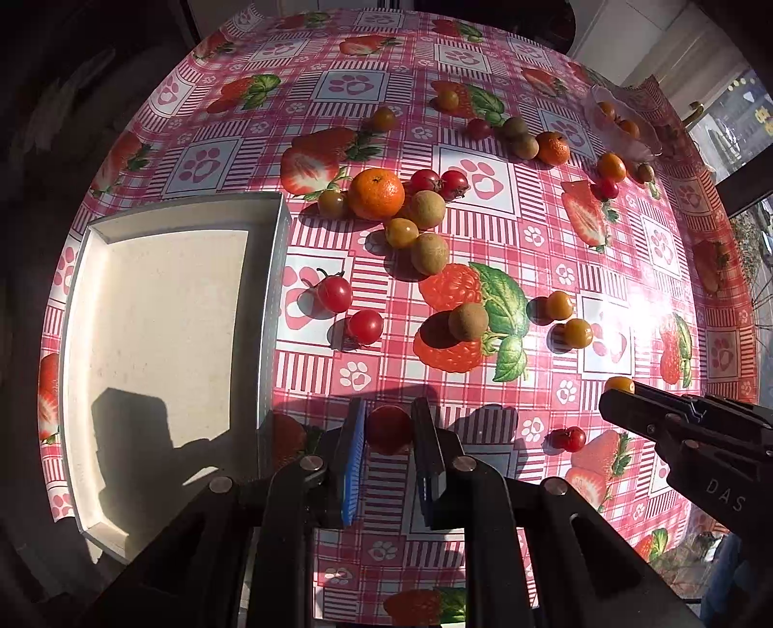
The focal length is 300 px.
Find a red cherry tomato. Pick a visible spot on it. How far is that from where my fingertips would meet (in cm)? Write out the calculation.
Where the fingertips would meet: pixel (387, 406), depth ≈ 13.1 cm
Red cherry tomato: pixel (366, 325), depth ≈ 17.9 cm
Ahead = object depth − fingertip depth = 17.9 − 13.1 = 4.8 cm
Right of the fingertips ≈ -1.3 cm
Down from the fingertips ≈ -3.7 cm
Straight-line distance = √(ahead² + right² + down²) = √(4.8² + (-1.3)² + (-3.7)²) = 6.2 cm
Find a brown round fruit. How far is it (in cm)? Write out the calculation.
Location: (430, 247)
Edges: (412, 245), (447, 262)
Apparent size = √((447 − 412)² + (262 − 245)²) = 39 px
Physical size ≈ 2.5 cm
Distance from the camera = focal length × physical size / apparent size = 300 × 2.5 / 39 = 19.2 cm
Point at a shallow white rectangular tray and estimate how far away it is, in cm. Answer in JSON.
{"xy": [173, 310], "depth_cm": 18.4}
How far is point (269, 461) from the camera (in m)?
0.165
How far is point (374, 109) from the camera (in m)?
0.236
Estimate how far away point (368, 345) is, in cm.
19.4
